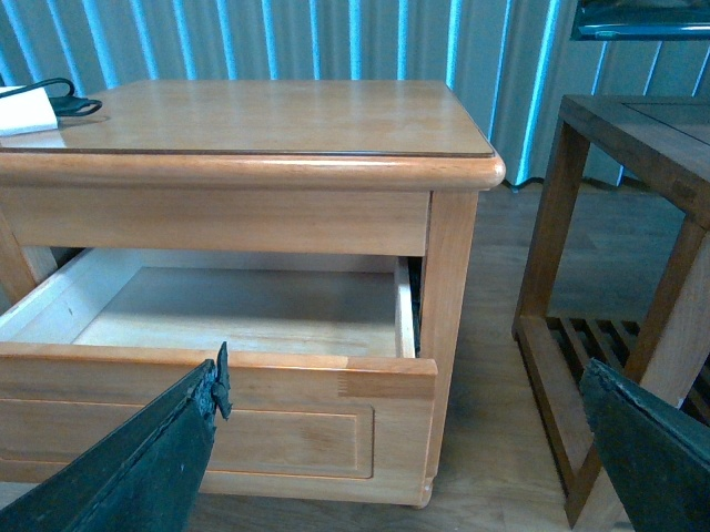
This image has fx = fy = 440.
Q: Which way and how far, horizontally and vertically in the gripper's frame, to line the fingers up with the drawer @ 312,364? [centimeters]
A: left: 3.5 and down: 11.8
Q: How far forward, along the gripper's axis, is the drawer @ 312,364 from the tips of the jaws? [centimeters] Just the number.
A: 13.3
